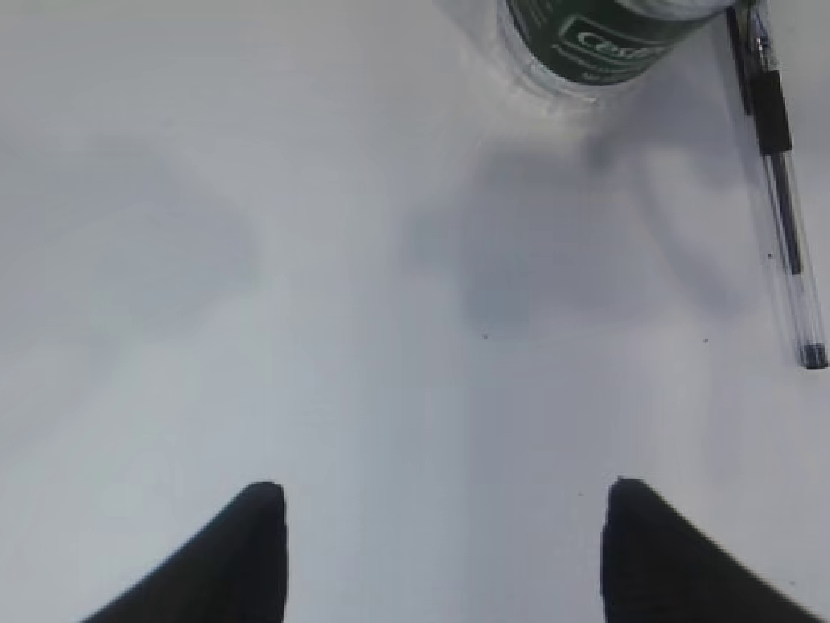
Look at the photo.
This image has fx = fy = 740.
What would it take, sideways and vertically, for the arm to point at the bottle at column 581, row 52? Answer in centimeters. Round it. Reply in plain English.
Needs 4 cm to the right and 7 cm up to point at the bottle at column 581, row 52.
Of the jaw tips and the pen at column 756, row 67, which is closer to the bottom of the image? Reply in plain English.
The jaw tips are closer to the bottom edge than the pen at column 756, row 67.
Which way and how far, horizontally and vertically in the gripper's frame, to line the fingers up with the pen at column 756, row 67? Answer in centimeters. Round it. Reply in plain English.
Aligning the claw with the pen at column 756, row 67 in the gripper's own frame takes 12 cm to the right and 7 cm up.
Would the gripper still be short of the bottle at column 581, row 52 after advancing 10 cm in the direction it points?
yep
